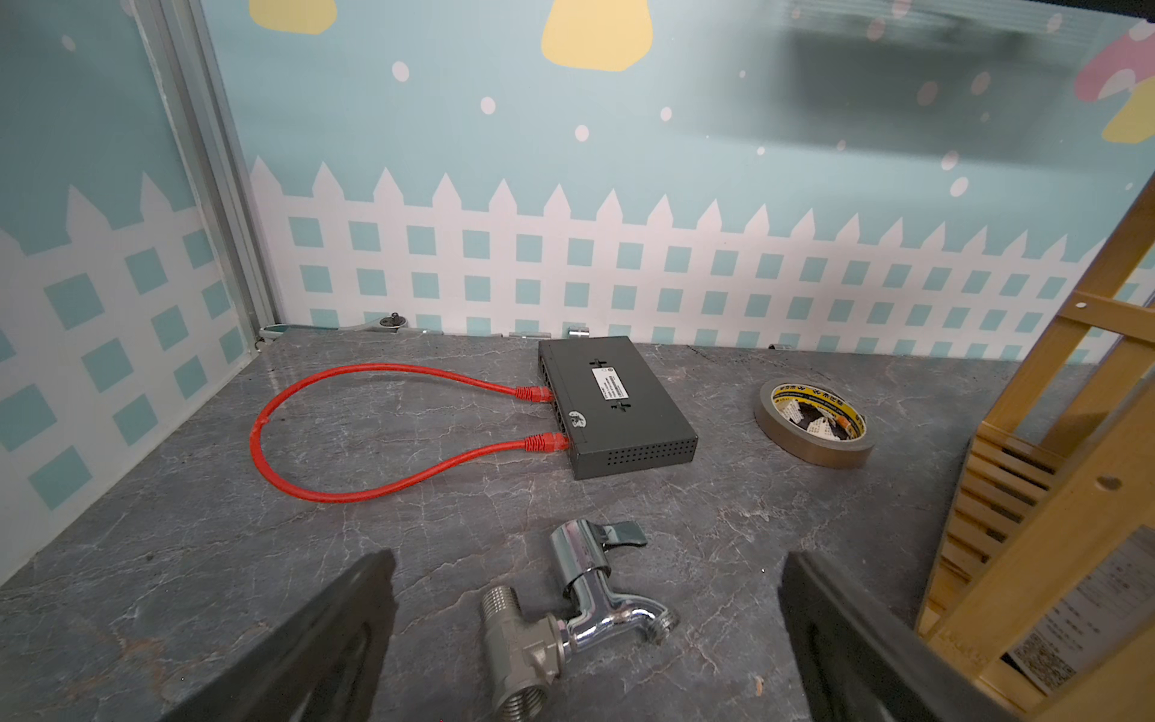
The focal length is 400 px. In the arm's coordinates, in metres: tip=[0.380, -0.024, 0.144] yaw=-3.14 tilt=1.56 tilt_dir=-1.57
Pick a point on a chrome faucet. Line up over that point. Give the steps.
Chrome faucet: at (590, 595)
Where the gripper would land: below the picture
Offset right in the picture ≈ 0.012 m
Offset up in the picture ≈ 0.069 m
Picture right, in the arm's axes = (cos(yaw), sin(yaw)) = (cos(-3.14), sin(-3.14)) = (-1.000, -0.002)
Picture up, in the arm's axes = (-sin(yaw), cos(yaw)) = (0.002, -1.000)
Move = offset right × picture right + offset up × picture up = 0.012 × (-1.000, -0.002) + 0.069 × (0.002, -1.000) = (-0.012, -0.069) m
New position = tip + move = (0.380, -0.024) + (-0.012, -0.069) = (0.368, -0.093) m
Distance to move = √((-0.012)² + (-0.069)²) = 0.070 m
Lined up before moving (within 0.02 m)? 0.070 ≥ 0.02, so no
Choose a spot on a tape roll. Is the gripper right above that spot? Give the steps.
Tape roll: at (813, 425)
Where the gripper would land: below the picture
Offset right in the picture ≈ 0.216 m
Offset up in the picture ≈ 0.233 m
Picture right, in the arm's axes = (cos(yaw), sin(yaw)) = (cos(-3.14), sin(-3.14)) = (-1.000, -0.002)
Picture up, in the arm's axes = (-sin(yaw), cos(yaw)) = (0.002, -1.000)
Move = offset right × picture right + offset up × picture up = 0.216 × (-1.000, -0.002) + 0.233 × (0.002, -1.000) = (-0.216, -0.233) m
New position = tip + move = (0.380, -0.024) + (-0.216, -0.233) = (0.164, -0.257) m
Distance to move = √((-0.216)² + (-0.233)²) = 0.318 m
Lined up (within 0.02 m)? 0.318 ≥ 0.02, so no
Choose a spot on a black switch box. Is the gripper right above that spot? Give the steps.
Black switch box: at (616, 403)
Where the gripper would land: below the picture
Offset right in the picture ≈ 0.036 m
Offset up in the picture ≈ 0.222 m
Picture right, in the arm's axes = (cos(yaw), sin(yaw)) = (cos(-3.14), sin(-3.14)) = (-1.000, -0.002)
Picture up, in the arm's axes = (-sin(yaw), cos(yaw)) = (0.002, -1.000)
Move = offset right × picture right + offset up × picture up = 0.036 × (-1.000, -0.002) + 0.222 × (0.002, -1.000) = (-0.036, -0.222) m
New position = tip + move = (0.380, -0.024) + (-0.036, -0.222) = (0.344, -0.246) m
Distance to move = √((-0.036)² + (-0.222)²) = 0.225 m
Lined up (within 0.02 m)? 0.225 ≥ 0.02, so no
